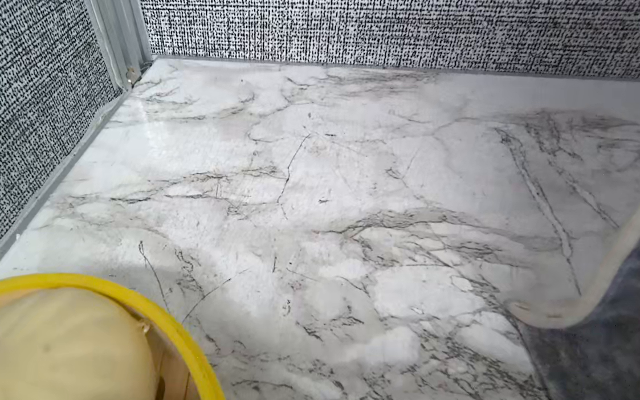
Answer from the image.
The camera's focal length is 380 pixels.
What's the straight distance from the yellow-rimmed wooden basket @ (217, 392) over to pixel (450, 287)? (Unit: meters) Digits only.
0.146
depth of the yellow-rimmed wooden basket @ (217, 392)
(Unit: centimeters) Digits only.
11.5
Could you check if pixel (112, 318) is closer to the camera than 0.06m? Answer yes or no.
No.
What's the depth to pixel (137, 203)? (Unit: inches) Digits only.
9.7
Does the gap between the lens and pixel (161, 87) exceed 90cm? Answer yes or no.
No.
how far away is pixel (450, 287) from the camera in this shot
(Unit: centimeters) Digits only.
22.0
